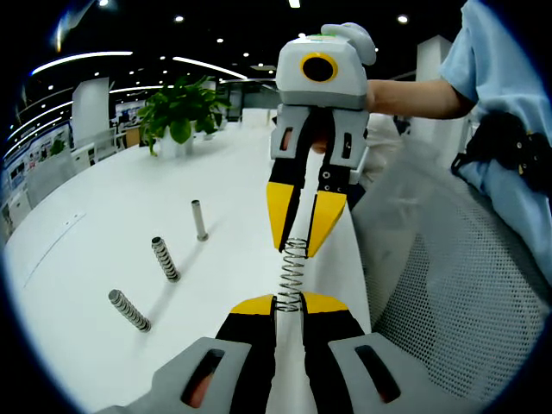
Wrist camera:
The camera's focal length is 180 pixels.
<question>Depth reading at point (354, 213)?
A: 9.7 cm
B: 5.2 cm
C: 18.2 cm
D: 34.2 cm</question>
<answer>D: 34.2 cm</answer>
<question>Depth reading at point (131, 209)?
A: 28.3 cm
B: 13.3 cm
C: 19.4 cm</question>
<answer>A: 28.3 cm</answer>
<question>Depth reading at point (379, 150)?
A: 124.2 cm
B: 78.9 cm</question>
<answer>B: 78.9 cm</answer>
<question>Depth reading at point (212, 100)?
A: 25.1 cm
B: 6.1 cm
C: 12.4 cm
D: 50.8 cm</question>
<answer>D: 50.8 cm</answer>
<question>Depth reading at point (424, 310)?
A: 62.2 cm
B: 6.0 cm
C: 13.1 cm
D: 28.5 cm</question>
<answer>C: 13.1 cm</answer>
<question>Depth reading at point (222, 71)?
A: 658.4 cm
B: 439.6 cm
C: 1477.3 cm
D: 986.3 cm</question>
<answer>B: 439.6 cm</answer>
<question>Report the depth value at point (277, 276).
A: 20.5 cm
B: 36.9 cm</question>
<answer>A: 20.5 cm</answer>
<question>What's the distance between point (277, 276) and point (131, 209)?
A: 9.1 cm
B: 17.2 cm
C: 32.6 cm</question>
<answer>C: 32.6 cm</answer>
